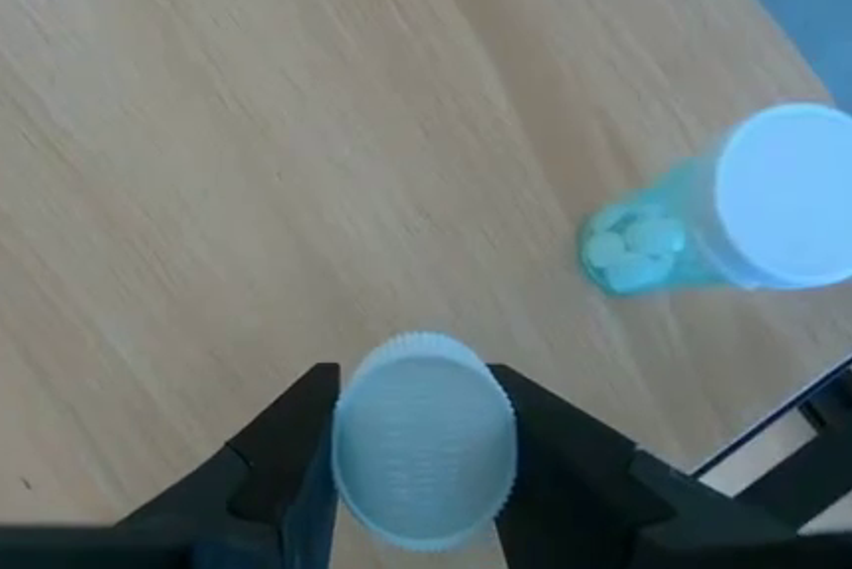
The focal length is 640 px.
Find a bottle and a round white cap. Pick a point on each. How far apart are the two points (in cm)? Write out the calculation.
Bottle: at (769, 215), depth: about 8.8 cm
Round white cap: at (803, 169), depth: about 8.8 cm
Gap across the image: about 0.8 cm
Depth gap = 8.8 - 8.8 = 0.0 cm
Straight-line distance = sqrt(gap across the image^2 + depth gap^2) = sqrt(0.8^2 + 0.0^2) = 0.8 cm
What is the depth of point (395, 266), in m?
0.145
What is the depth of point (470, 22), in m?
0.149
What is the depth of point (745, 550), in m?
0.042
